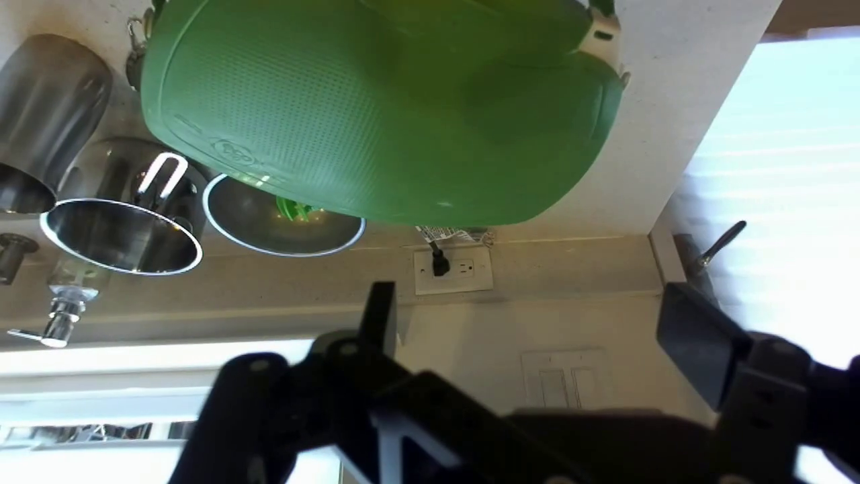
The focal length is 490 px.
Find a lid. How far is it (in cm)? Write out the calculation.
Pixel: (377, 115)
Opposite edges: (143, 113), (617, 113)
Span in pixels = 617 - 143 = 474 px
Actual span ~ 26.2 cm
Distance = focal length * actual span / span in pixels = 490 * 26.2 / 474 = 27.1 cm
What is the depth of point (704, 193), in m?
0.881
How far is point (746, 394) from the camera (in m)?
0.092
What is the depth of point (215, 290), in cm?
79.7
